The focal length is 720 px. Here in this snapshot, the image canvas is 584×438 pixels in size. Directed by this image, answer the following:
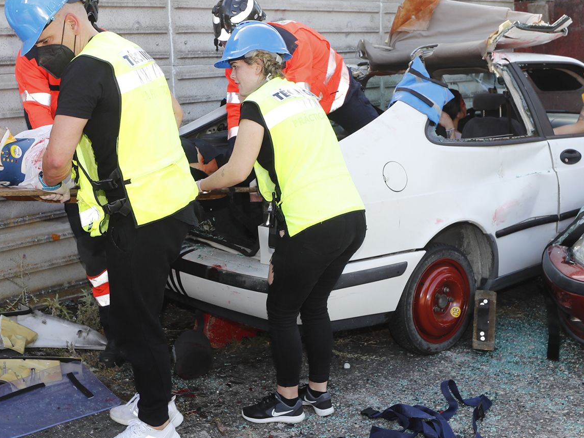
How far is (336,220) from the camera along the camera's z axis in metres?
3.21

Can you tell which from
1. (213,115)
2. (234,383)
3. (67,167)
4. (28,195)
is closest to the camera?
(67,167)

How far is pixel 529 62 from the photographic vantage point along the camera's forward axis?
15.6 ft

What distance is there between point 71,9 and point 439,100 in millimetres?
2044

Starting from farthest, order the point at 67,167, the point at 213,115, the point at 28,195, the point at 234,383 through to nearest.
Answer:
the point at 213,115 → the point at 234,383 → the point at 28,195 → the point at 67,167

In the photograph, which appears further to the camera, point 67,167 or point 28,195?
point 28,195

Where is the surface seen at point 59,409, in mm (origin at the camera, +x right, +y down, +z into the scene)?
(-1142, 934, 3653)

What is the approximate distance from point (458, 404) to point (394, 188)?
1.14 meters

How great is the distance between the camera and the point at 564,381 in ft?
12.7

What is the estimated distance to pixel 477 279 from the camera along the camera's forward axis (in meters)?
4.41

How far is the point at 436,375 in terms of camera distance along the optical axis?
3970 mm

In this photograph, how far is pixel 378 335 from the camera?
4583mm

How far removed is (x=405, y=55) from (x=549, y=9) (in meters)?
4.31

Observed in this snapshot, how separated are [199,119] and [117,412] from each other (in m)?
1.96

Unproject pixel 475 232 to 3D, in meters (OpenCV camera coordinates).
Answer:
(1.11, 0.08, 4.34)

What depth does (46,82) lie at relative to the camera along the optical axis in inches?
161

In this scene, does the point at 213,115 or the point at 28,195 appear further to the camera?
the point at 213,115

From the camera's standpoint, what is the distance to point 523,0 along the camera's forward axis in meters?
8.73

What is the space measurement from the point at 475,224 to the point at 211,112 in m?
1.95

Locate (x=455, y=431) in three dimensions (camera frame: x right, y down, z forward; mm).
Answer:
(764, 990, 3398)

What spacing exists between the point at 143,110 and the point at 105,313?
5.43 ft

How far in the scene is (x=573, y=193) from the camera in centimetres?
470

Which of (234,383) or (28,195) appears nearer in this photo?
(28,195)
